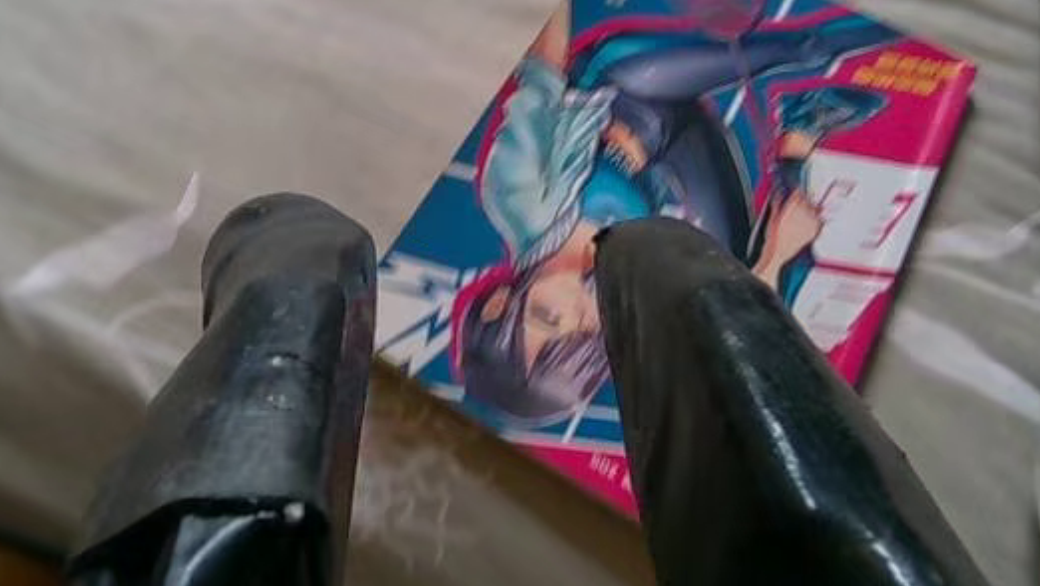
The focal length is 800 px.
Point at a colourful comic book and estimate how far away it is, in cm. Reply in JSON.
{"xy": [696, 88], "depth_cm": 29.3}
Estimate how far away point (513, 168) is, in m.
0.273
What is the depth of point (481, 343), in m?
0.249
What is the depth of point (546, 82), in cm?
28.7
